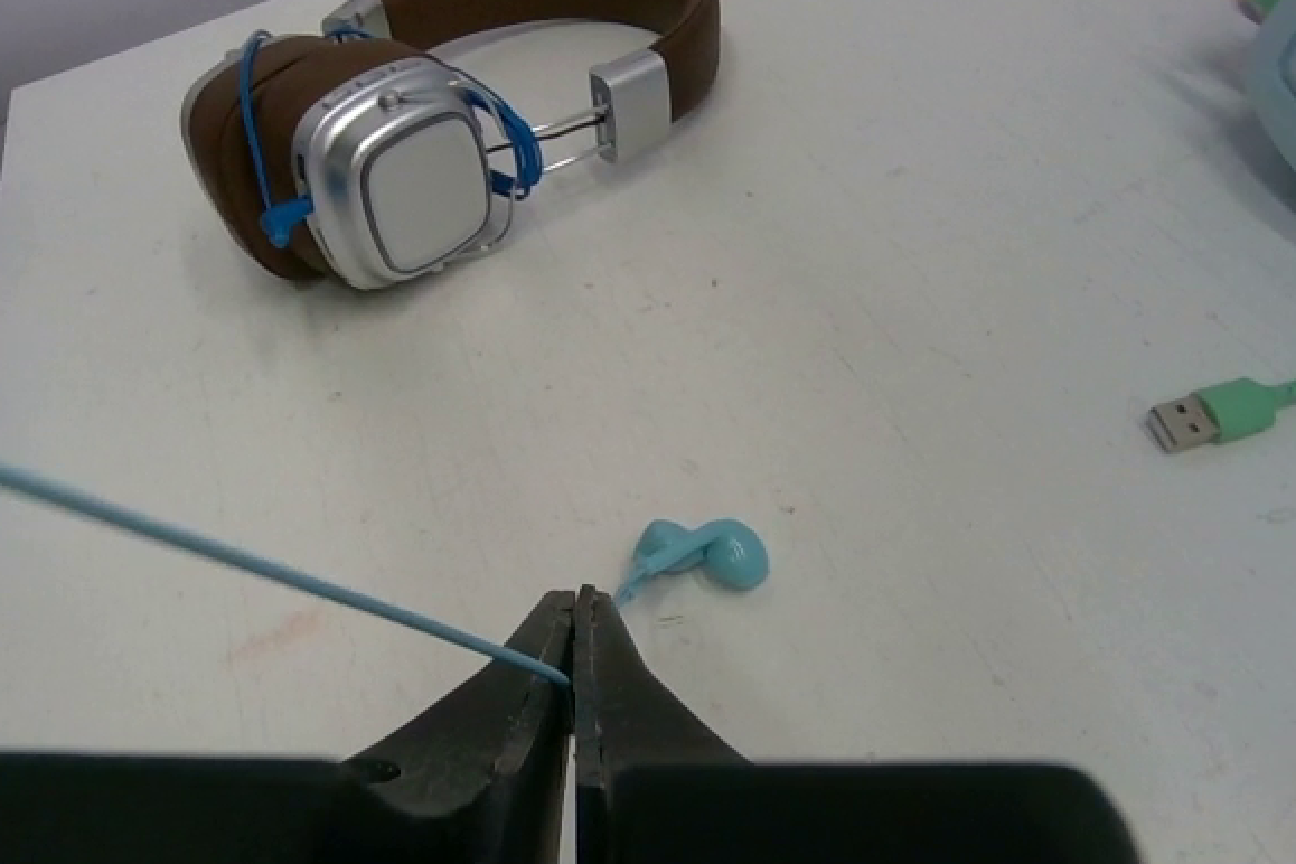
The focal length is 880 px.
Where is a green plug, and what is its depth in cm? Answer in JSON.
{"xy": [1216, 410], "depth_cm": 22.5}
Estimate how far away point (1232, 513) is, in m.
0.22
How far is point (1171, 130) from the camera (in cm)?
29.8
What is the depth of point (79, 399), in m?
0.32
